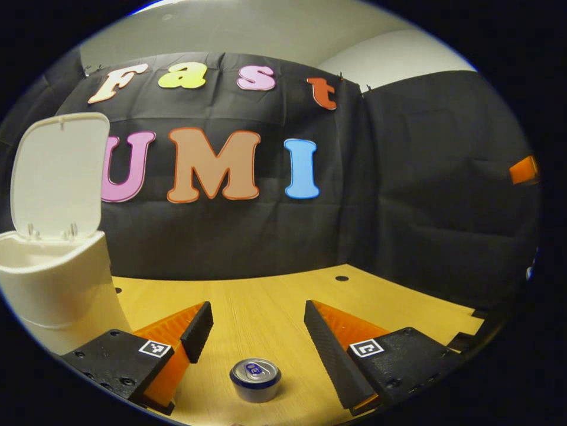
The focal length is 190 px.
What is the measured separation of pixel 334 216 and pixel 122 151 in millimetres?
916

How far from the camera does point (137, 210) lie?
50.1cm

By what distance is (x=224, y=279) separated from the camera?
0.672 m

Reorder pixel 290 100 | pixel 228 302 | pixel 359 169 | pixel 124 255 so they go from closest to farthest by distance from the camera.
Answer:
pixel 228 302, pixel 124 255, pixel 290 100, pixel 359 169

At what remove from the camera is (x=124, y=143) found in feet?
1.472

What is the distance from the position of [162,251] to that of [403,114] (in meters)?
1.451

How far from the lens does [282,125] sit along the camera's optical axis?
0.694 meters

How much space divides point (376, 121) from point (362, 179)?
408 mm

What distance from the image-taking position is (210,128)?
0.584 m

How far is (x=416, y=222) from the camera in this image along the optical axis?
73.7 cm

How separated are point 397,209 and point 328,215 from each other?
13.75 inches

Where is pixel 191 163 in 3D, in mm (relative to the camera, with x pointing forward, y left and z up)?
(563, 310, 195)

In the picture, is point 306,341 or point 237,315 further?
point 237,315

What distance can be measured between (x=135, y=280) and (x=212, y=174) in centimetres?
51.7

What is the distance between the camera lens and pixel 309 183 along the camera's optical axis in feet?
2.499

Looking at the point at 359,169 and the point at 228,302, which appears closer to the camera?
the point at 228,302

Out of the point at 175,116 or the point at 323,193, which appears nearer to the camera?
the point at 175,116

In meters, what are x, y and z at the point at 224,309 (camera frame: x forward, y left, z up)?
(0.396, 0.141, -0.278)

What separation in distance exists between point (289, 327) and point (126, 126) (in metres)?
0.900

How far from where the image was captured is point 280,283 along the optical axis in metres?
0.588

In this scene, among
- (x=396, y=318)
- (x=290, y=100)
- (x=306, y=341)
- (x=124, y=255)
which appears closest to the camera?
(x=306, y=341)

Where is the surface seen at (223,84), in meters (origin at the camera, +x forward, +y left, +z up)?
(0.604, 0.239, 0.645)

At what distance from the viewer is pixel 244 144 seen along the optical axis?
2.084 feet
